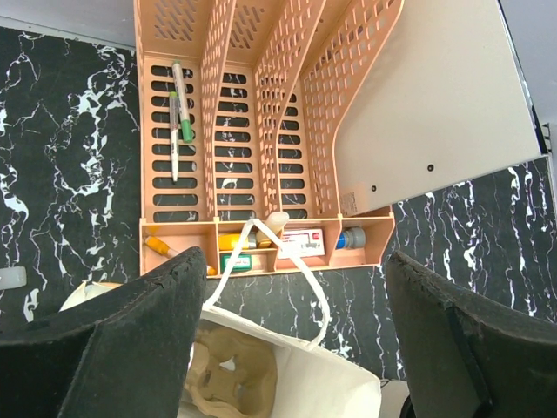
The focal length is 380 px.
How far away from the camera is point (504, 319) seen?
7.8 centimetres

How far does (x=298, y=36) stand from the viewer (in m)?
0.405

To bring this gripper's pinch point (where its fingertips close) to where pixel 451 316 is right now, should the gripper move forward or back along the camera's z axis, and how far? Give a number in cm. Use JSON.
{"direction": "back", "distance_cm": 6.5}

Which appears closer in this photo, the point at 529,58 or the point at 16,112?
the point at 16,112

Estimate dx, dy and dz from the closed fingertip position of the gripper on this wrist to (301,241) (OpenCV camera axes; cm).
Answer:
(2.6, 2.6, 36.8)

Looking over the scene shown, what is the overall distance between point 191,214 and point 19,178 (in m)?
0.208

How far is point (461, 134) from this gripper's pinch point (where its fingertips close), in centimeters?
31.1

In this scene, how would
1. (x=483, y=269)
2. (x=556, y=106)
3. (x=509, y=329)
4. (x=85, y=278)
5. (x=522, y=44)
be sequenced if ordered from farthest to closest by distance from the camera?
(x=556, y=106) > (x=483, y=269) > (x=522, y=44) > (x=85, y=278) > (x=509, y=329)

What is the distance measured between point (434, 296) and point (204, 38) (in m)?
0.505

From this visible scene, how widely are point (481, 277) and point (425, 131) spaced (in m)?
0.370

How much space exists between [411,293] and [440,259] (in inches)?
22.52

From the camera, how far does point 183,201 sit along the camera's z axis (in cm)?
52.4

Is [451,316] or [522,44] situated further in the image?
[522,44]

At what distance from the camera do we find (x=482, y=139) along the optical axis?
1.191 ft

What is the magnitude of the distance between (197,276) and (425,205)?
58.1 centimetres

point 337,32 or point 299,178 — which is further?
point 299,178

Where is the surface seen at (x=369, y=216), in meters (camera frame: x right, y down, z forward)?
(0.133, 0.011, 0.541)

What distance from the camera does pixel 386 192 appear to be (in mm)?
466

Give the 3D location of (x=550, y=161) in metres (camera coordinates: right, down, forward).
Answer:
(0.579, -0.101, 0.762)

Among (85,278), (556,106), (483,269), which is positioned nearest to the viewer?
(85,278)

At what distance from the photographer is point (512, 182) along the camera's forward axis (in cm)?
71.8

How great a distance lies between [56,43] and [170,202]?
0.262 meters

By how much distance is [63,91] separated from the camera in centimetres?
50.9

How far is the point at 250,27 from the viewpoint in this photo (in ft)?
1.615

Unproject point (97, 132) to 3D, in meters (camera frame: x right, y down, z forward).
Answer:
(-0.239, -0.101, 0.511)

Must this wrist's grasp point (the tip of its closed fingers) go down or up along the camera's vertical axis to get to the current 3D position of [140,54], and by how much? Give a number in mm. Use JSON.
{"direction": "up", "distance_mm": 179}

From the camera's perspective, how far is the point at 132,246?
1.622 ft
